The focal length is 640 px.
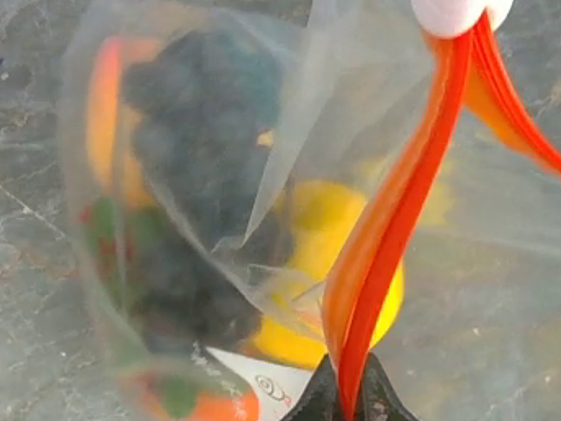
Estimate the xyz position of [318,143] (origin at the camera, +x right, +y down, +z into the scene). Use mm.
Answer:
(24, -41, 406)

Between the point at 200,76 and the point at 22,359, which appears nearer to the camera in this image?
the point at 22,359

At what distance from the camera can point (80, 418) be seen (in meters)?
0.361

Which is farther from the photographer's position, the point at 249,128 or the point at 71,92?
the point at 249,128

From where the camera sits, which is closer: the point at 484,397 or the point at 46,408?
the point at 46,408

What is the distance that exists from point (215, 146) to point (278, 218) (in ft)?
0.183

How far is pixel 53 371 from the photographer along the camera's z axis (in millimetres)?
358

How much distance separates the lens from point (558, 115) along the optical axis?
46.8 cm

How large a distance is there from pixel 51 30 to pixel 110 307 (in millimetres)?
150

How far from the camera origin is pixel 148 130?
1.232 ft

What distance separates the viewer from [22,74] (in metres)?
0.358

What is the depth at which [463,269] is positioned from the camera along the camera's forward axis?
0.440 m

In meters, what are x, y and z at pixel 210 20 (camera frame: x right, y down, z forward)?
(-0.039, -0.108, 0.388)

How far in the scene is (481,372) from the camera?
44.4cm

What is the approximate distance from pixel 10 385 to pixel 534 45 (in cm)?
40.8

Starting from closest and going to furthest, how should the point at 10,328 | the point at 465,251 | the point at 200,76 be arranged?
the point at 10,328
the point at 200,76
the point at 465,251

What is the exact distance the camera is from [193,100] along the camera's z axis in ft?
1.260

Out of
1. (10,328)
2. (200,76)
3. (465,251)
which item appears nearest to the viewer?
(10,328)

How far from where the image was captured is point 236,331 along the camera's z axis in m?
0.383

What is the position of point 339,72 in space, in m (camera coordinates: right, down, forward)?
(0.038, -0.086, 0.414)

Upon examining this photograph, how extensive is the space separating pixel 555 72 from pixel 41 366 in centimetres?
39.8

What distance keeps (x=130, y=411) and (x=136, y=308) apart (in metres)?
0.060

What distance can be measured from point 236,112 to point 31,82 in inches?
4.28
